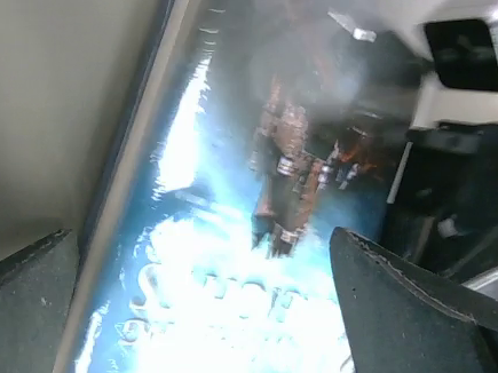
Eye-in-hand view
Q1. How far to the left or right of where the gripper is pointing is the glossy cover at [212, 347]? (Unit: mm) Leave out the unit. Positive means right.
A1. +5

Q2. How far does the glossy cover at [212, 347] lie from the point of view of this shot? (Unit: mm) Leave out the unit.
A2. 216

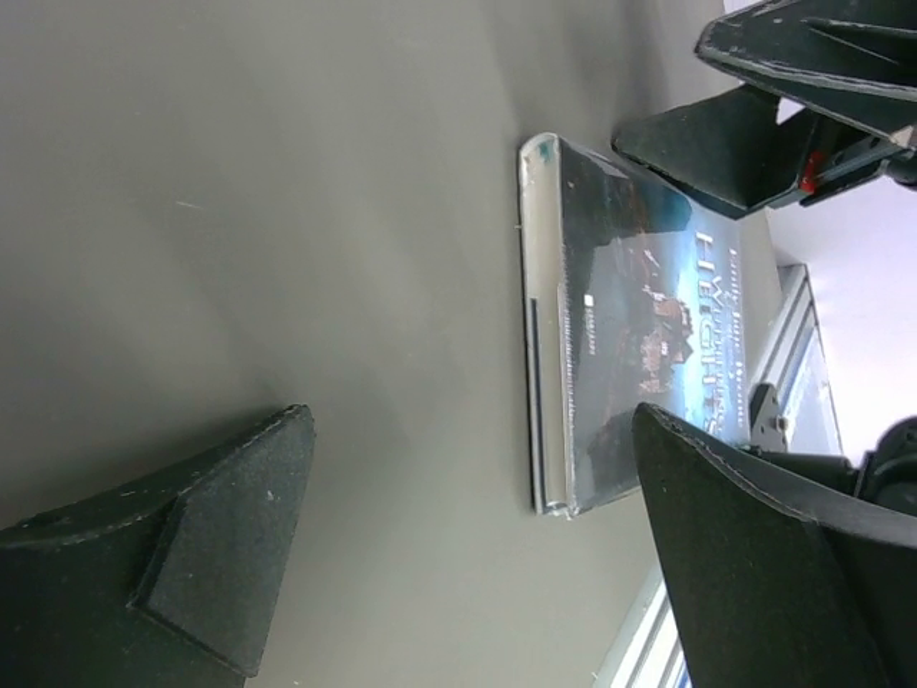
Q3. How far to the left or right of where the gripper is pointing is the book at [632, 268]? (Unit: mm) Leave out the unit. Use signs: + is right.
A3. +75

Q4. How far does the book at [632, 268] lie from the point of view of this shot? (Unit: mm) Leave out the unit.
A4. 260

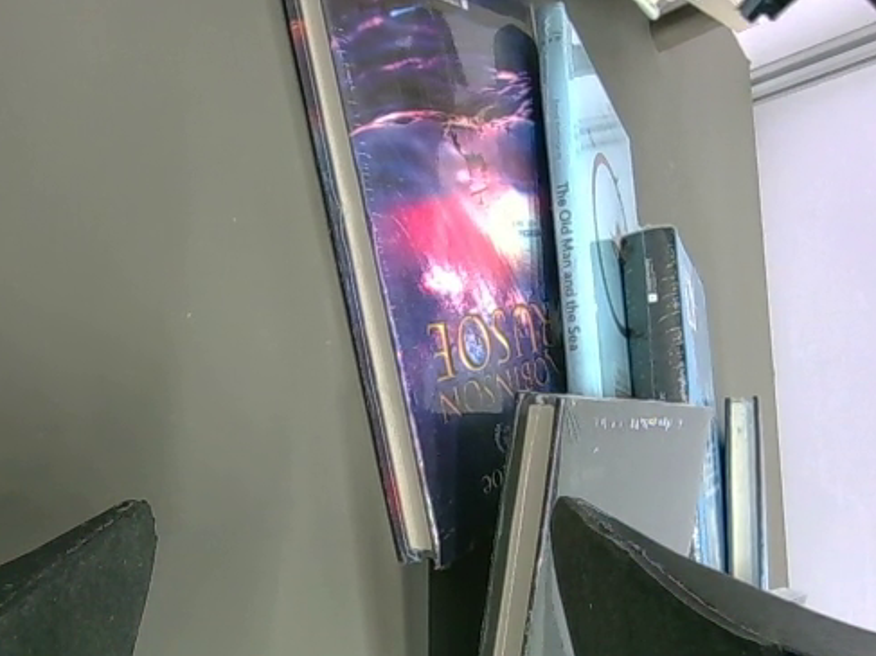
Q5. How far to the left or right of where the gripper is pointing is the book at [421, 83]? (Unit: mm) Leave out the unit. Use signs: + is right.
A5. +24

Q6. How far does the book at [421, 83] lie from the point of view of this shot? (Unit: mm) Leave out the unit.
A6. 248

